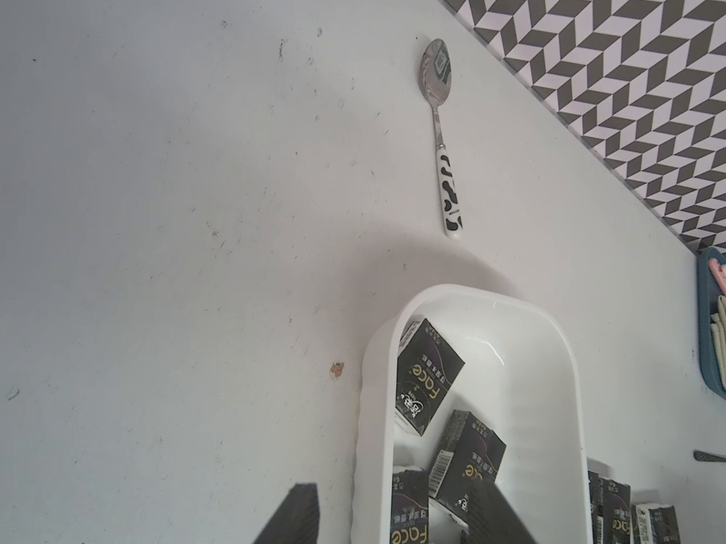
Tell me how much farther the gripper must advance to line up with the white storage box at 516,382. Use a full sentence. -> The gripper's remaining advance to be level with the white storage box is 7.1 in.
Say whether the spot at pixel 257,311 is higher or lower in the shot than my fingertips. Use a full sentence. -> The spot at pixel 257,311 is higher in the shot.
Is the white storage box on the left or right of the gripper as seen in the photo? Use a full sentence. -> Horizontally, the white storage box is offset from the gripper to the right.
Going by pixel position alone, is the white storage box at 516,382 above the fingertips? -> Yes.
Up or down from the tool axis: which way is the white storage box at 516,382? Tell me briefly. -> Shift down.
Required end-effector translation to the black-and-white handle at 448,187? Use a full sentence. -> The fingertips will meet the black-and-white handle at 448,187 after a gripper-frame move of 3.2 in right, 0.1 in up and 11.0 in forward.
